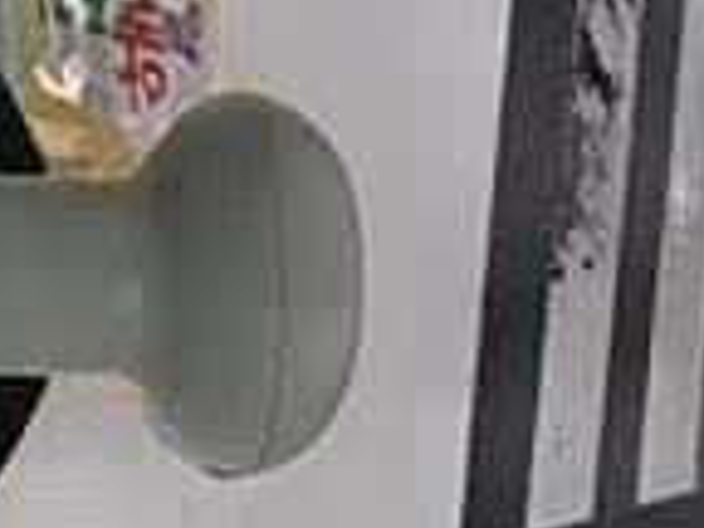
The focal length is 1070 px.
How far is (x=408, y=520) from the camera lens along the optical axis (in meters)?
0.657

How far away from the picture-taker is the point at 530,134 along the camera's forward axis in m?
2.409

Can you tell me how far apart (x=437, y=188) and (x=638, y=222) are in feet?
7.990

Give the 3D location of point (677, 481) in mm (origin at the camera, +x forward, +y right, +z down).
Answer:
(3429, 1058, 708)

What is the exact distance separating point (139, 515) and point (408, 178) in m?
0.264

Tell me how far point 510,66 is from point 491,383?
0.699 meters

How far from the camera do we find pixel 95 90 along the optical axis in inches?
13.90

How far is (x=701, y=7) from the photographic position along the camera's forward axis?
3.290 meters

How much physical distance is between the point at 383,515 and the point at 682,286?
2.882 metres

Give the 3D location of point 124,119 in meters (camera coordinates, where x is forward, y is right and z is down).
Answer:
(0.365, -0.078, -0.049)

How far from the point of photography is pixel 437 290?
667mm

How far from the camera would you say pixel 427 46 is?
64.6cm

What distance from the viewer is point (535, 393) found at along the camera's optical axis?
8.263 feet

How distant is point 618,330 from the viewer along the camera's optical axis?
2917mm

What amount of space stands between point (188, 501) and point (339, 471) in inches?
4.74

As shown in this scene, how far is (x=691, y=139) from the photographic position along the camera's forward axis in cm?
331.8

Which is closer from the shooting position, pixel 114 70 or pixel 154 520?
pixel 114 70

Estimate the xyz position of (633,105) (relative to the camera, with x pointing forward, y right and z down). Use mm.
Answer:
(2894, 771, -436)

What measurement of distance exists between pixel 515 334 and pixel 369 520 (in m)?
1.833
